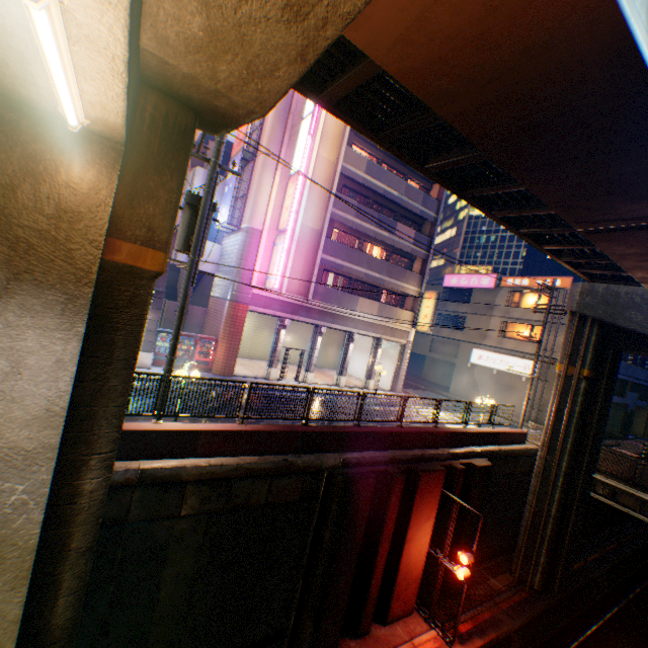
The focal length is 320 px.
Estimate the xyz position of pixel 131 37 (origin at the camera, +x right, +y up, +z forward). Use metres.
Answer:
(-1.53, 2.27, 2.57)

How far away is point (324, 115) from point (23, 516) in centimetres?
2275

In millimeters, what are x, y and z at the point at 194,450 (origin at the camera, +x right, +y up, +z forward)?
(-3440, -3359, 8633)

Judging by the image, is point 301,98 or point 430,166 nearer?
point 430,166

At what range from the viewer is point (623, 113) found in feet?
12.9

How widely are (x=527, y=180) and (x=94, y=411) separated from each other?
8357mm

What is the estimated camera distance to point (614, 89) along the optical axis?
3.64 m

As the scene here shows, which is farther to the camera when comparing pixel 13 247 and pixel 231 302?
pixel 231 302

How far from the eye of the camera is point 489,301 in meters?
32.6

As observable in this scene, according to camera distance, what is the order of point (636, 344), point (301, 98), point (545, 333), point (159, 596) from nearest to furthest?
1. point (159, 596)
2. point (636, 344)
3. point (301, 98)
4. point (545, 333)

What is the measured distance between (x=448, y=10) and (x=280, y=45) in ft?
5.60

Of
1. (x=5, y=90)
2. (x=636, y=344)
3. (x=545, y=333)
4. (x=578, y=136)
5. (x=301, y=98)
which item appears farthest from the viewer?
(x=545, y=333)

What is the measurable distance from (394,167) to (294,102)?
32.3 feet

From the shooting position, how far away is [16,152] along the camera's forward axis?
409cm

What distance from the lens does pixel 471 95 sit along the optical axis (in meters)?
4.18

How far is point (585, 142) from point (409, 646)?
15693mm

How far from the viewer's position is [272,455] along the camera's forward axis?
32.4 ft

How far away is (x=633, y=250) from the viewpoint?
25.3ft

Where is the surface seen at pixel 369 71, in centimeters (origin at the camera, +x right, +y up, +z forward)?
(82, 461, 592)

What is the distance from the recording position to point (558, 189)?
5.88 m

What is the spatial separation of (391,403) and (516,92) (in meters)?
21.6

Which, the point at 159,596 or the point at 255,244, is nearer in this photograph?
the point at 159,596

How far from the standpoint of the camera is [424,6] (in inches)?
126
